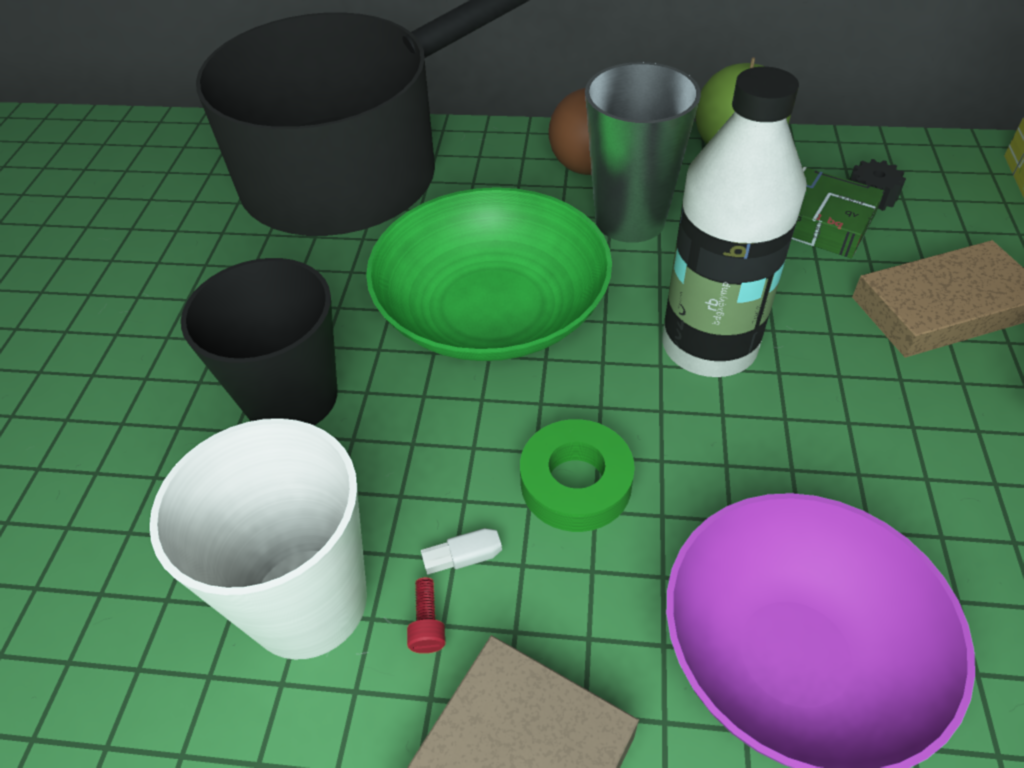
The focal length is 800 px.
Give me the range from the camera to the gear @ 880,180.
=> ~60.9 cm.
Guess how far the box @ 835,212 is from the lens.
=> ~58.2 cm.
Distance of the cup @ 637,147 from the lens?
=> ~53.1 cm.
distance from camera to the bolt @ 426,624?
=> ~39.7 cm.
Compare the depth of the spot at 861,214 and the spot at 298,575. Which is farther?
=> The spot at 861,214.
